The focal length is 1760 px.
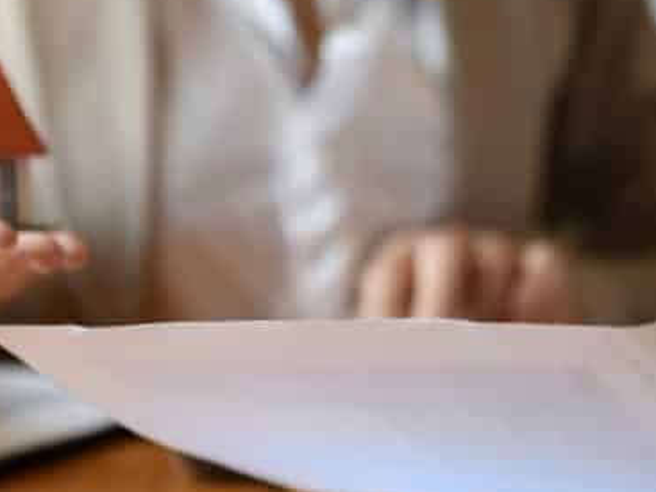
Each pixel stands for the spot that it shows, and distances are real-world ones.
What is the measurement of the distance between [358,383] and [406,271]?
0.36 meters

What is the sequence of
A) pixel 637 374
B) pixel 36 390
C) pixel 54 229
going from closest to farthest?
pixel 637 374, pixel 54 229, pixel 36 390

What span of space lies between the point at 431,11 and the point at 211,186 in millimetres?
201

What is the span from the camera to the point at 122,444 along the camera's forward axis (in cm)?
80

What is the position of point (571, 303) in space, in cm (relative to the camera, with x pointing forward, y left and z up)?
(90, -12, -3)

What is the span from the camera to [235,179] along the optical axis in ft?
3.76

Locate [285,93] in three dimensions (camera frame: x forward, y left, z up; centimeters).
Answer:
(115, 3, 10)

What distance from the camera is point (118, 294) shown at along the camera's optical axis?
1018 millimetres

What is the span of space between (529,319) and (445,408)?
1.22ft

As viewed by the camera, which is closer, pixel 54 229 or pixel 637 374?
pixel 637 374

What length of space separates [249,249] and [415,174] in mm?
134

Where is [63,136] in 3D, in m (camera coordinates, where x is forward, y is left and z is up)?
(0.99, 0.15, 0.06)

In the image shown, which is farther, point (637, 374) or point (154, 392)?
point (154, 392)

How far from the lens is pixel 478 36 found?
1.23 metres

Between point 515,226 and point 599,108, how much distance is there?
143 millimetres

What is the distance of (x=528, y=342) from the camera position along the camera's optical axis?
1.47ft

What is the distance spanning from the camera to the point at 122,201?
105 cm

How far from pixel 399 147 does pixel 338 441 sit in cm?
65

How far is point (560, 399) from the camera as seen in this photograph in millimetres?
472

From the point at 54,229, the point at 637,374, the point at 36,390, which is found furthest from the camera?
the point at 36,390

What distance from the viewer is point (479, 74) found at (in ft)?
4.02

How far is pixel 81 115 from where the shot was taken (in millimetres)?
1014
